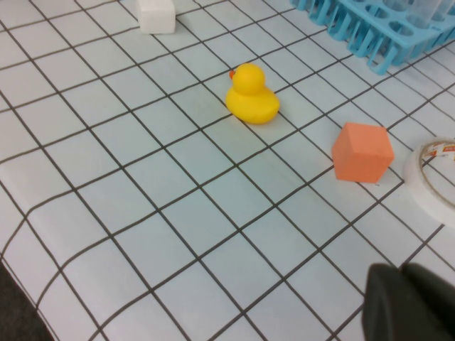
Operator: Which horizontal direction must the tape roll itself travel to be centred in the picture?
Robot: left
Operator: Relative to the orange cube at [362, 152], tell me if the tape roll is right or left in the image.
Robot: right
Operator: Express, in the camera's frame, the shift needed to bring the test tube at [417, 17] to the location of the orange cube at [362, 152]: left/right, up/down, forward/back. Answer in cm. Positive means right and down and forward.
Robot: [-9.2, 14.9, -10.5]
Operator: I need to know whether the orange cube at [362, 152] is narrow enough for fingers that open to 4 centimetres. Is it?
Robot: no
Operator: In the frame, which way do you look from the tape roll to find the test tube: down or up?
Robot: up
